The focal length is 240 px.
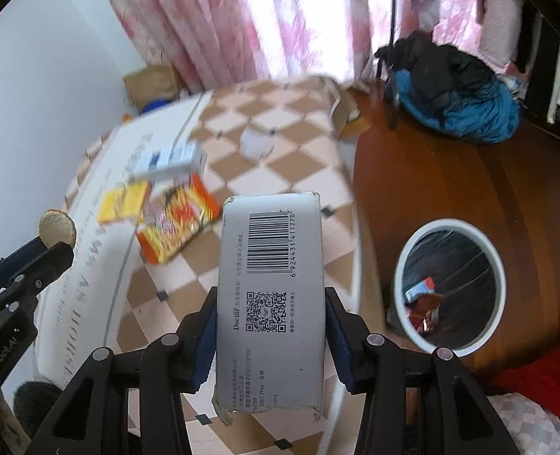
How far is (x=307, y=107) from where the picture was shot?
326 mm

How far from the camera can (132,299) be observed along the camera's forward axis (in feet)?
0.815

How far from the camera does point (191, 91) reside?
0.858 metres

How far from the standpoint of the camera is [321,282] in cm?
9.6

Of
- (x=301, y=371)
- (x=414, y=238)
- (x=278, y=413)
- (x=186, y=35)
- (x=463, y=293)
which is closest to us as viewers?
(x=301, y=371)

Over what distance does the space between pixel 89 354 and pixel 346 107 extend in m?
0.626

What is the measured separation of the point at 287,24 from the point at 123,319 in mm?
955

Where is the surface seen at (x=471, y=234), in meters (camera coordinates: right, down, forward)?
(0.369, 0.013, 0.359)

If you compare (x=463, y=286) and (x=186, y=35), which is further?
(x=186, y=35)

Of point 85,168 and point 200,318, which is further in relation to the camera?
point 85,168

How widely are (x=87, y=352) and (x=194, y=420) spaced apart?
192 mm

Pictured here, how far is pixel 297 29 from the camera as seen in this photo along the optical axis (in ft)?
2.170

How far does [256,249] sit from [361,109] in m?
1.016

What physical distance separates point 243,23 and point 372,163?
724 mm

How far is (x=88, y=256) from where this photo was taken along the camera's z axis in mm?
294

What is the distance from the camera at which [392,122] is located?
0.794 m

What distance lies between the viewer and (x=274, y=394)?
82mm

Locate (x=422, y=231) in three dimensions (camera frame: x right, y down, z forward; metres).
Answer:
(0.251, 0.007, 0.377)

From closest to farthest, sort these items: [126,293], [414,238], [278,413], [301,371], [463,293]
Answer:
1. [301,371]
2. [278,413]
3. [126,293]
4. [414,238]
5. [463,293]

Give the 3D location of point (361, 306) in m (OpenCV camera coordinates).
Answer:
(0.076, 0.073, 0.210)

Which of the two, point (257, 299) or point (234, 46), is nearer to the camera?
point (257, 299)

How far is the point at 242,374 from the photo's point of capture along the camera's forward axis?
3.39 inches

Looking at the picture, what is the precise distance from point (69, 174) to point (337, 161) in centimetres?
94.2
